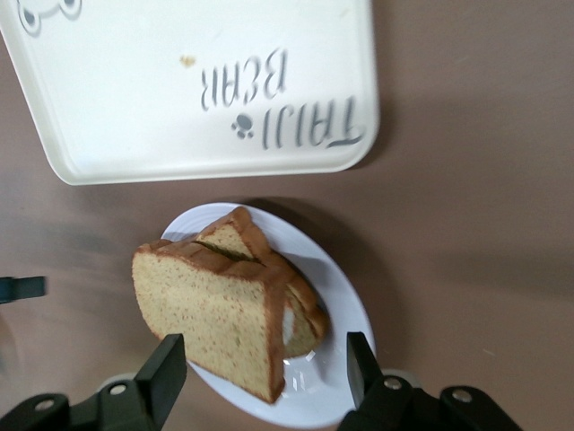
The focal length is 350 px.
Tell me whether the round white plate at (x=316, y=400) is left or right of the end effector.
right
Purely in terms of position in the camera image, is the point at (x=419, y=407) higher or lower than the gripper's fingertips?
lower
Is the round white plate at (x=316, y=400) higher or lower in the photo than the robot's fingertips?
lower
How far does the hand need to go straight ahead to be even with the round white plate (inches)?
~5 inches
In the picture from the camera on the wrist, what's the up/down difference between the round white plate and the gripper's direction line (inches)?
5 inches down
